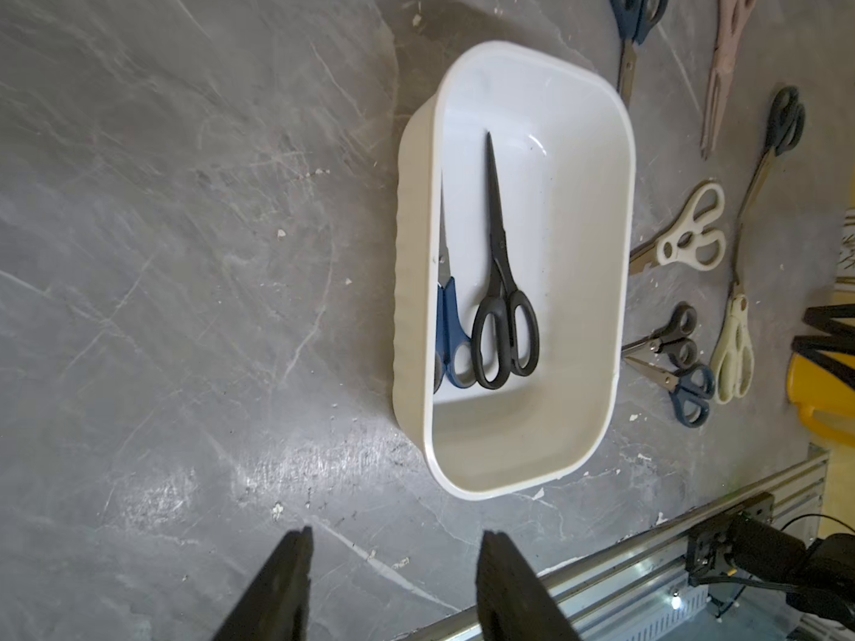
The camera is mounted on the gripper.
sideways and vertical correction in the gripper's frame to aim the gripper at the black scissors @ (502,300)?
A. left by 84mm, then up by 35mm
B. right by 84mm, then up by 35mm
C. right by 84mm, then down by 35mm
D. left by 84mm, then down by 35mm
C. right by 84mm, then down by 35mm
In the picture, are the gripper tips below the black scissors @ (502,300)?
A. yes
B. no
A. yes
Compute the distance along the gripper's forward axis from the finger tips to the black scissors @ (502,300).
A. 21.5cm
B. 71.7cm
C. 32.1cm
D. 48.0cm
A. 21.5cm
